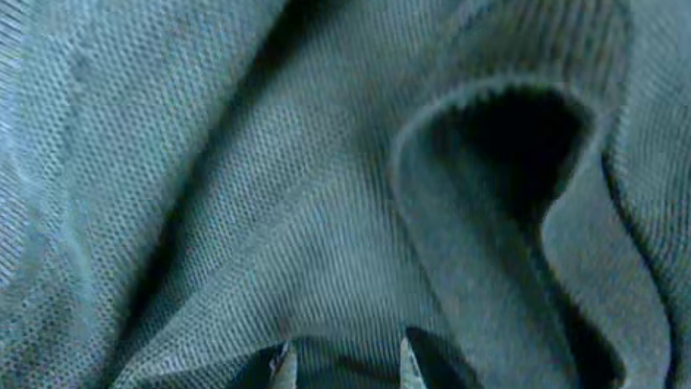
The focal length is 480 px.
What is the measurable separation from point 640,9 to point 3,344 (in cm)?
13.0

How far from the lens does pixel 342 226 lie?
88 millimetres

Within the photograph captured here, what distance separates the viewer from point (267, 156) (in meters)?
0.086

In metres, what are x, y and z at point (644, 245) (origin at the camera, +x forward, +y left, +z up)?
(0.093, -0.059, -0.010)

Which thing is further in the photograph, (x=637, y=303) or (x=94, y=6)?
(x=637, y=303)

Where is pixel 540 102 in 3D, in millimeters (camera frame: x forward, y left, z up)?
(86, -36, 17)

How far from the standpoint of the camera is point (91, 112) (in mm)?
80

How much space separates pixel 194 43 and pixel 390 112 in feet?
0.116

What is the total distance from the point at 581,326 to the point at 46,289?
107mm

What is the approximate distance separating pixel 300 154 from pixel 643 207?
6.6 centimetres

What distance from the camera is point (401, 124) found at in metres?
0.086

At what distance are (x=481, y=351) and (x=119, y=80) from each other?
0.085m

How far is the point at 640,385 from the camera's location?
102 mm

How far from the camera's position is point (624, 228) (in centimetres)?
9.4

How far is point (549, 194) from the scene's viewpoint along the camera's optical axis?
0.301 ft

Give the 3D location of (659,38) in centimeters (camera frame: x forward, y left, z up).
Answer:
(8.2, -5.6, 2.8)

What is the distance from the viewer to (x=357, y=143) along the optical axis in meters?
0.086

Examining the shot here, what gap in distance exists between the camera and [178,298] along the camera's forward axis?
0.093 m
